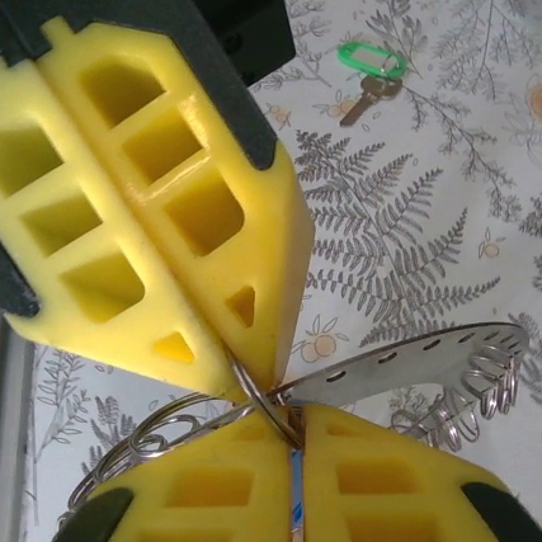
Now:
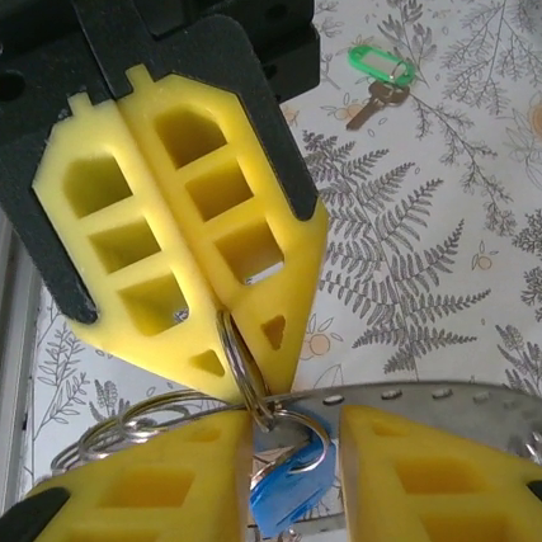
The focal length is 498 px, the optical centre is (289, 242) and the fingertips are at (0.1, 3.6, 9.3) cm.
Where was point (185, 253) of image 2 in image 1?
[131, 221]
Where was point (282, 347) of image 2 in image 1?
[255, 323]
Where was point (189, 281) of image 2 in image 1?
[139, 253]
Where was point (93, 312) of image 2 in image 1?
[33, 303]
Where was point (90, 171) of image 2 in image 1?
[14, 144]
